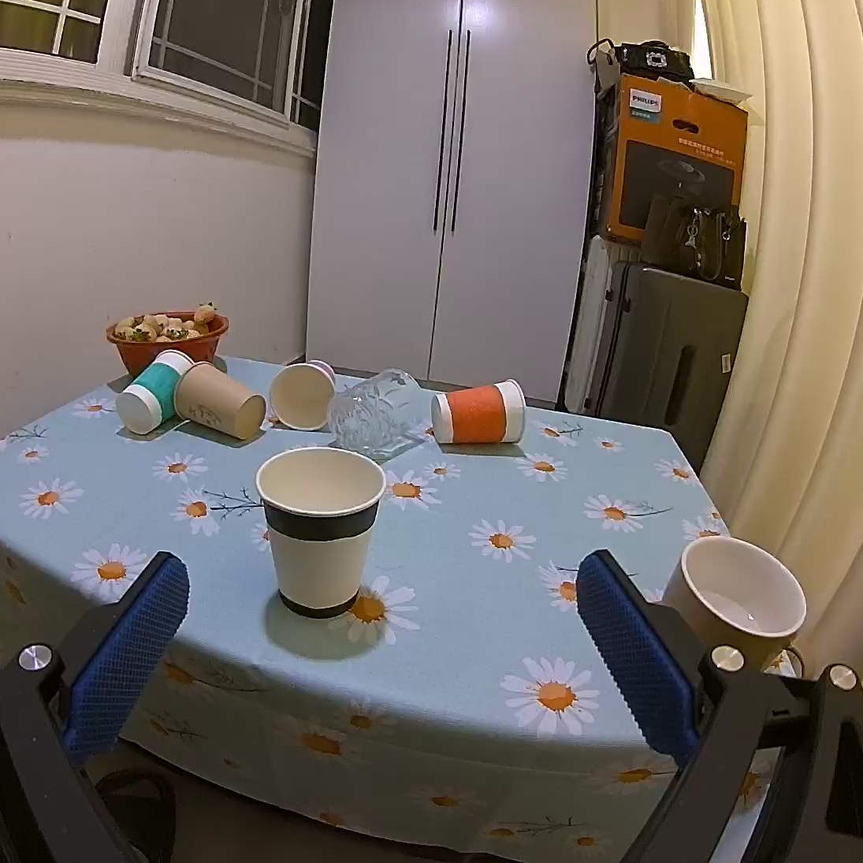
Q1. Locate the orange-sleeved cup at x=487, y=414 first; is the orange box at x=671, y=140 on its left or right side in the image?
[A] left [B] right
A1. [B]

Q2. Is the orange-sleeved cup at x=487, y=414 too wide relative to a 1 inch gripper opening?
[A] No [B] Yes
A2. [B]

Q3. In camera-relative terms, what left/right, up/down and forward/back movement carries the red food bowl at x=137, y=354 to the position of the orange box at x=671, y=140?
[A] left: 46.7 inches, then up: 29.3 inches, then forward: 18.2 inches [B] left: 46.7 inches, then down: 29.3 inches, then forward: 18.2 inches [C] right: 46.7 inches, then down: 29.3 inches, then forward: 18.2 inches [D] right: 46.7 inches, then up: 29.3 inches, then forward: 18.2 inches
A3. [D]

Q4. is the orange box at x=671, y=140 down or up from the orange-sleeved cup at x=487, y=414 in the photo? choose one
[A] down [B] up
A4. [B]

Q5. does moving the orange-sleeved cup at x=487, y=414 to the orange box at x=671, y=140 mean bringing it closer to the camera or farther from the camera?
[A] farther [B] closer
A5. [A]

